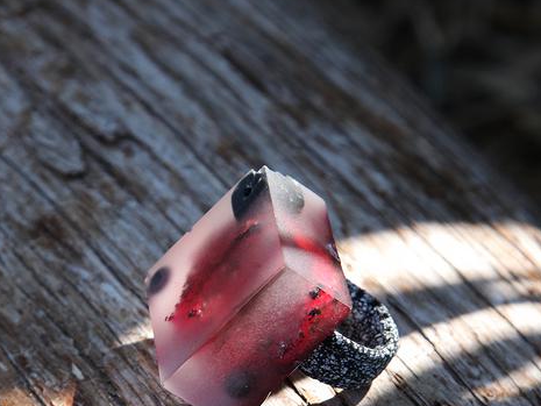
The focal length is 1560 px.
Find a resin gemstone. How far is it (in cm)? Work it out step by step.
Location: (246, 294)
Edges: (192, 404), (299, 185)
Size in pixels = sqrt((299 - 192)**2 + (404 - 185)**2) = 244 px
Real size ~ 4.0 cm
Distance = focal length * real size / size in pixels = 1560 * 4.0 / 244 = 25.6 cm
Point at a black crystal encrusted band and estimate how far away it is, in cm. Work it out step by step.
Location: (355, 344)
Edges: (326, 383), (384, 306)
Size in pixels = sqrt((384 - 326)**2 + (383 - 306)**2) = 96 px
Real size ~ 1.6 cm
Distance = focal length * real size / size in pixels = 1560 * 1.6 / 96 = 26.0 cm
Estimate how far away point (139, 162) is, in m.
0.30
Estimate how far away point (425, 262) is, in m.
0.29
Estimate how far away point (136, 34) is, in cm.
32.9
